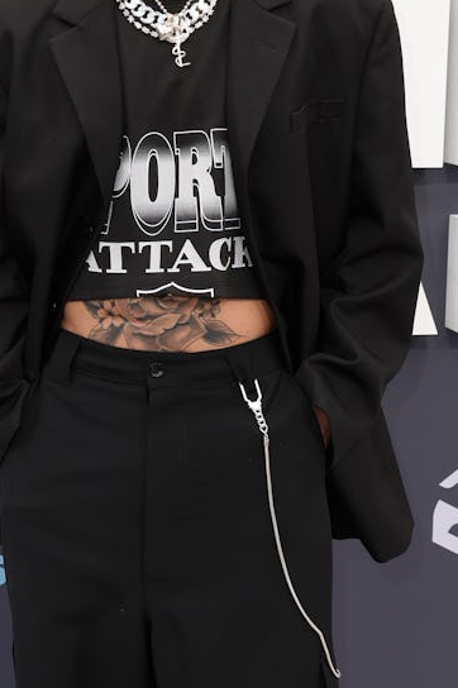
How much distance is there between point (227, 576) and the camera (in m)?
1.97

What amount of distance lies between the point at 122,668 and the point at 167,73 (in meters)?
0.81

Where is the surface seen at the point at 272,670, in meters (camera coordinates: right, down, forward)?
(0.06, 0.45, 1.98)

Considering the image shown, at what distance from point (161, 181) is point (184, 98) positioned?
11 centimetres

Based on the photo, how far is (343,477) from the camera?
206 cm

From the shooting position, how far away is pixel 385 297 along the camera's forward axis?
2012 mm

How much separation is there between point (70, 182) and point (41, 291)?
15cm

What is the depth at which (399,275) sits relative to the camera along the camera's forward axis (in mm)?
2019

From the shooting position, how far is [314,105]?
1.98m

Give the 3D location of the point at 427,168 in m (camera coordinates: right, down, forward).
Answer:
(0.39, -0.35, 2.96)

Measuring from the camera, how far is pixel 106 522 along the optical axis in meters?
1.96

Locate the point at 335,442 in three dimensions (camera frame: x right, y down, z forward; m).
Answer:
(0.15, 0.13, 2.00)

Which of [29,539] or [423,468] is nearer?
[29,539]

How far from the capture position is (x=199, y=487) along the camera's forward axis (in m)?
1.96

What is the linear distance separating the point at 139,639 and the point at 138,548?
0.46 ft

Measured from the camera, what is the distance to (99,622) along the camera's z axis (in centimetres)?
201

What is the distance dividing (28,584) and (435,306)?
4.21ft

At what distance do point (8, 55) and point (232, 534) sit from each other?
0.72m

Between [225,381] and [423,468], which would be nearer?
[225,381]

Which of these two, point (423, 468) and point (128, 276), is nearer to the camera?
point (128, 276)

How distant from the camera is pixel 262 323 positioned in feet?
6.61
